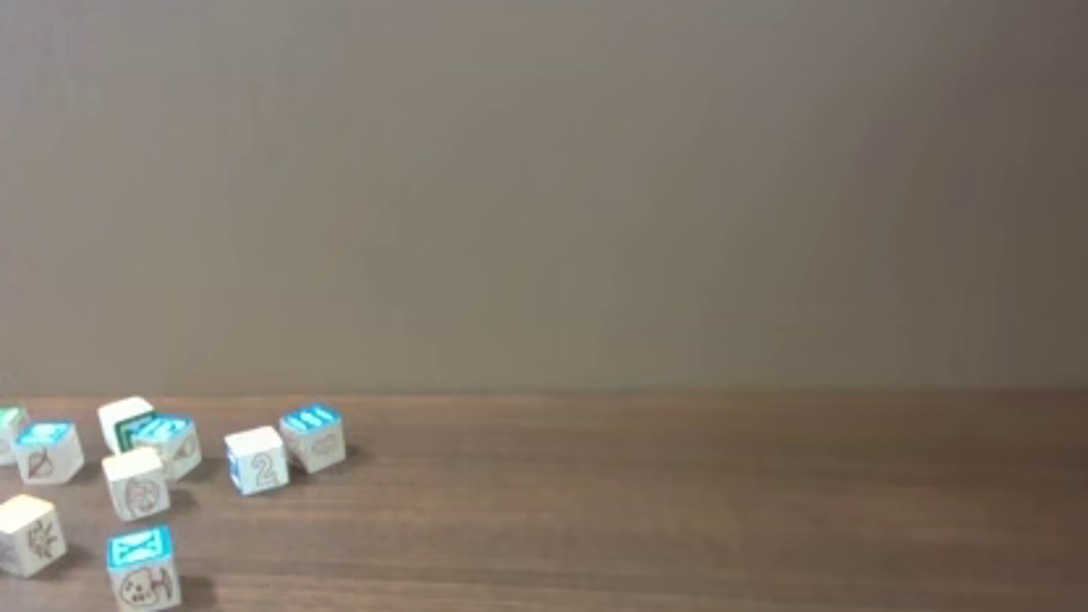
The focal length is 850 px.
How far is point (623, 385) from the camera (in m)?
0.635
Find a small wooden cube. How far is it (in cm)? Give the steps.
Pixel: (22, 532)
Edges: (7, 503), (39, 568)
Span in pixels = sqrt((39 - 7)**2 + (568 - 503)**2) = 72 px
Real span ~ 4.0 cm
Distance = focal length * real span / span in pixels = 850 * 4.0 / 72 = 47.2 cm
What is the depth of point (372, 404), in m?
0.637
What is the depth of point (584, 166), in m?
0.567
